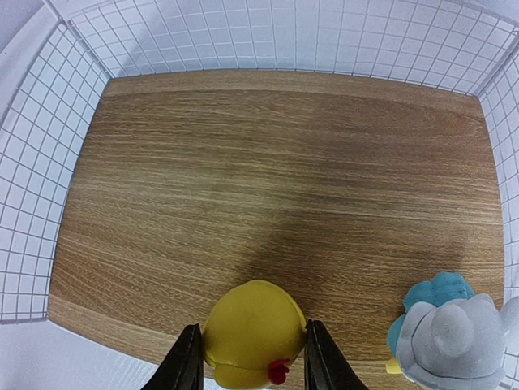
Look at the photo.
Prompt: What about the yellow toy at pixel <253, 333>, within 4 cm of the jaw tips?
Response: yes

